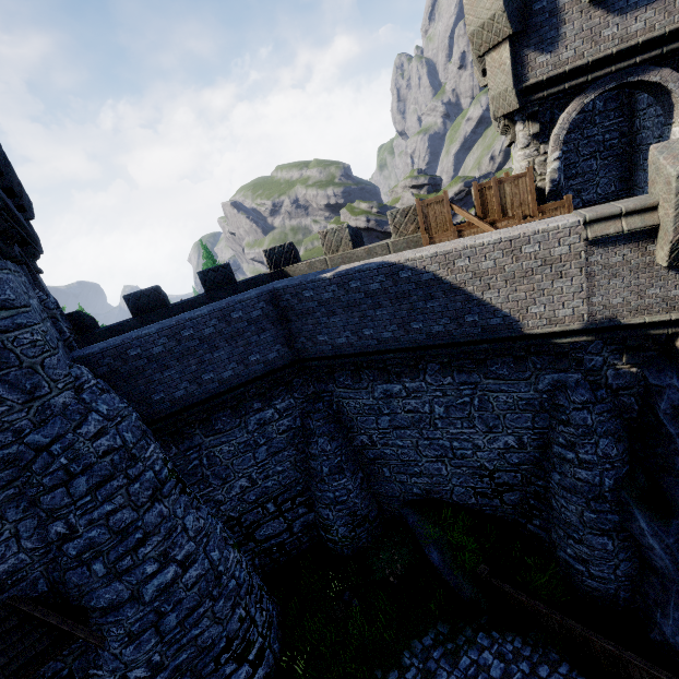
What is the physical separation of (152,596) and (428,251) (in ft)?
35.9

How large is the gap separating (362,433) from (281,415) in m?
3.10

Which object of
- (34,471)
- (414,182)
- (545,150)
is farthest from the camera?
(414,182)

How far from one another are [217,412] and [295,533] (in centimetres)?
626

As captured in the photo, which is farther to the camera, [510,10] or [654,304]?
[510,10]

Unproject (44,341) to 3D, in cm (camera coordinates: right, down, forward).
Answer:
(-643, 4, 766)

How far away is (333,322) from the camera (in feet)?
35.6

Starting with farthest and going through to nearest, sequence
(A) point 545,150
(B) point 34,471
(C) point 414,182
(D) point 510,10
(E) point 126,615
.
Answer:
(C) point 414,182 > (A) point 545,150 > (D) point 510,10 > (E) point 126,615 > (B) point 34,471

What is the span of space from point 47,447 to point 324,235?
11035 mm

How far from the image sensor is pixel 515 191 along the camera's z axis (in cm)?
1104

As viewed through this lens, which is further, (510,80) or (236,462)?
(236,462)

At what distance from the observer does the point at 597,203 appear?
554 inches

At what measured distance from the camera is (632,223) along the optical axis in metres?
7.19

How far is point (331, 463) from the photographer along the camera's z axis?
1286 cm

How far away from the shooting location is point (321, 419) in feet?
42.1

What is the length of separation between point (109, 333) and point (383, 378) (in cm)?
1041

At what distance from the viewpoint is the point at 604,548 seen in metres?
9.45

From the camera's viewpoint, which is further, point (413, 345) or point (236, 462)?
point (236, 462)

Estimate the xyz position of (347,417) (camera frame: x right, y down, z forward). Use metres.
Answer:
(0.32, 2.89, 12.91)

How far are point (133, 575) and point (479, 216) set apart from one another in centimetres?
1406

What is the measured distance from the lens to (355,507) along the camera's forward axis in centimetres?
1306

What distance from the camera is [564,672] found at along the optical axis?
28.4 ft

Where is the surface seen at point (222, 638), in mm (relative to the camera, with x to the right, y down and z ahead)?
(-3210, 8196, 9531)
